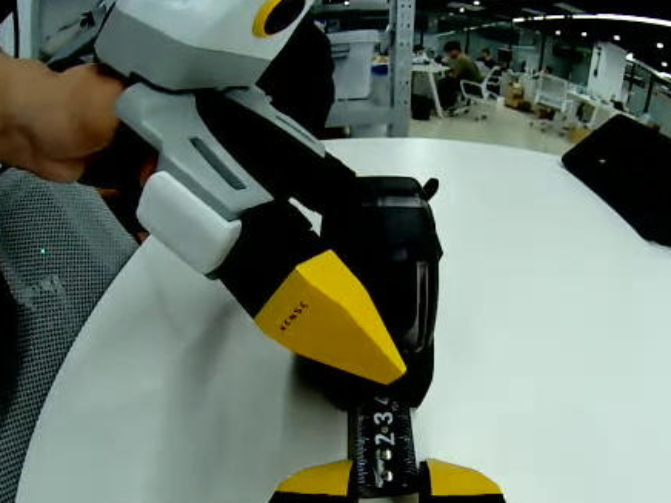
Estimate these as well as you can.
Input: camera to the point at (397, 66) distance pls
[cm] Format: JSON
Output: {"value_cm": 79.8}
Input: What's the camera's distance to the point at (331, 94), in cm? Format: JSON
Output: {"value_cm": 90.6}
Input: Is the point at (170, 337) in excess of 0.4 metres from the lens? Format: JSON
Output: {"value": false}
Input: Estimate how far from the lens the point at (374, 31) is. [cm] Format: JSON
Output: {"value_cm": 86.8}
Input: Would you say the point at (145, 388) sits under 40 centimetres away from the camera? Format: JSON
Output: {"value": true}
